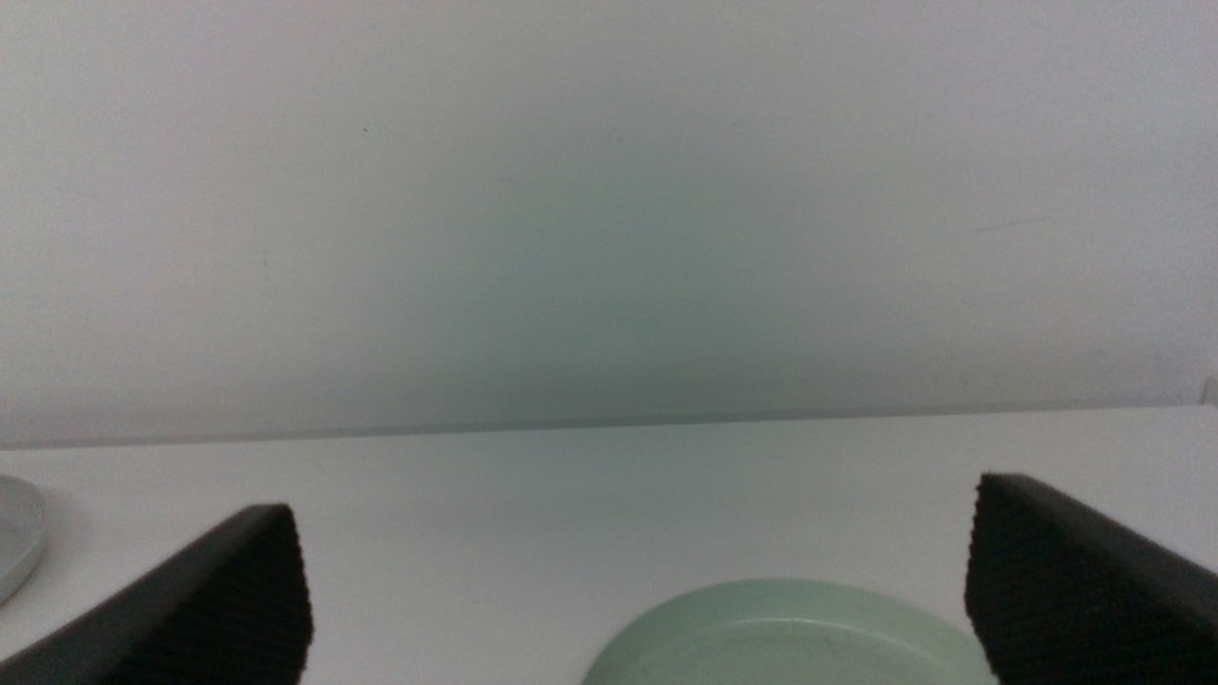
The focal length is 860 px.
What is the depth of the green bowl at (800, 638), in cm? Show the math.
Actual span ≈ 15.8 cm
Edge pixels: (619, 631), (962, 631)
Span in the image = 962 - 619 = 343 px
Distance from the camera = focal length × actual span / span in the image = 860 × 15.8 / 343 = 39.6 cm
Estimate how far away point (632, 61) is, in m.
0.586
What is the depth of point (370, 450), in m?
0.591
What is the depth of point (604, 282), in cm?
64.8
